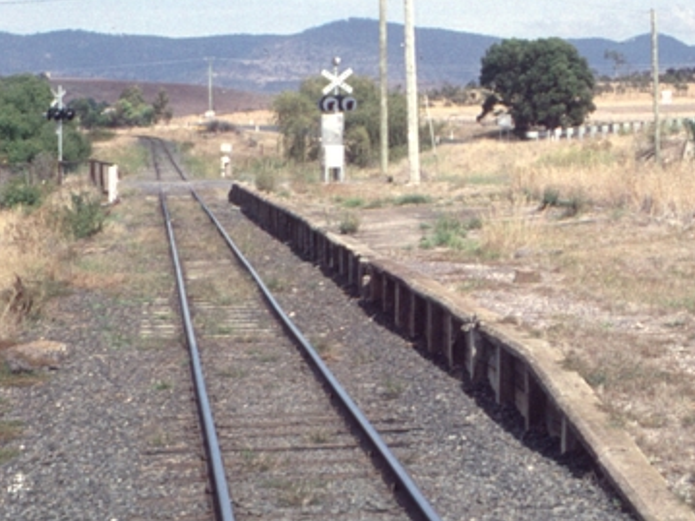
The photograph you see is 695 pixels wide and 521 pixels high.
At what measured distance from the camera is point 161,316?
1860 centimetres

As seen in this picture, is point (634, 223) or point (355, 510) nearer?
point (355, 510)

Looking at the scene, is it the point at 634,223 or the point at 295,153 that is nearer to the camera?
the point at 634,223

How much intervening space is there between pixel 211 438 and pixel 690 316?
6.48m

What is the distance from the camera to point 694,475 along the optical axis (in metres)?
9.43

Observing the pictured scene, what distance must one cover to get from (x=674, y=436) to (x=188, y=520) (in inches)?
144

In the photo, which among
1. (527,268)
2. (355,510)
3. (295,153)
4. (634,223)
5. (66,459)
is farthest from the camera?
(295,153)

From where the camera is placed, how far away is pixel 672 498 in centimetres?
866

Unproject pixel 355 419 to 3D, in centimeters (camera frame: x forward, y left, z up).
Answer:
(1129, -6, -120)

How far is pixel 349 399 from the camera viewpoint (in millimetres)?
11937

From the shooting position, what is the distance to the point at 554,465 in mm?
9952

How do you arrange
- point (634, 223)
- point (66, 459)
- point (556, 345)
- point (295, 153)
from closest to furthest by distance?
point (66, 459), point (556, 345), point (634, 223), point (295, 153)

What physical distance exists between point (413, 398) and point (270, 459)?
8.65 feet

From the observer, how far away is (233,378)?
45.2ft

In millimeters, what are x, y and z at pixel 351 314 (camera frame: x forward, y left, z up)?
(18579, -53, -677)

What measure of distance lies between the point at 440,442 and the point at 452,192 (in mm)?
28805

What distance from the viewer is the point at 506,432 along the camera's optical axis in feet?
36.6

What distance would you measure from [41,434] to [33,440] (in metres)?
0.20

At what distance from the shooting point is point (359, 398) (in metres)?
12.6

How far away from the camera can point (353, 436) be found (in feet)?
36.0

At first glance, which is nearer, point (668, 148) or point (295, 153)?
point (668, 148)

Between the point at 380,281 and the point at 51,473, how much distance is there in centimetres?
917

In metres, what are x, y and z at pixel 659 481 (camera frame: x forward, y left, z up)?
(8.96, -1.90, -1.35)
